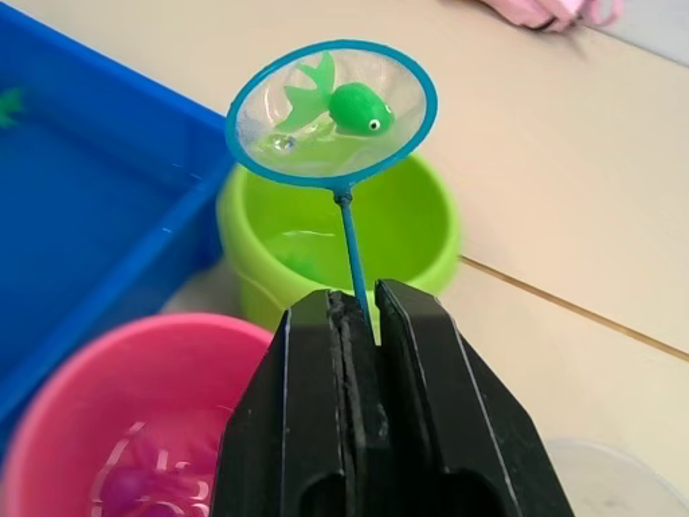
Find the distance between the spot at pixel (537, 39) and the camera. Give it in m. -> About 0.554 m
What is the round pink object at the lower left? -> A bucket or bowl
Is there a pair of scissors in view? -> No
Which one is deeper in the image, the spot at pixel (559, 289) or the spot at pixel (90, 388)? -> The spot at pixel (559, 289)
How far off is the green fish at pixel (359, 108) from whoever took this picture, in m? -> About 0.182 m
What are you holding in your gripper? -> A small blue net
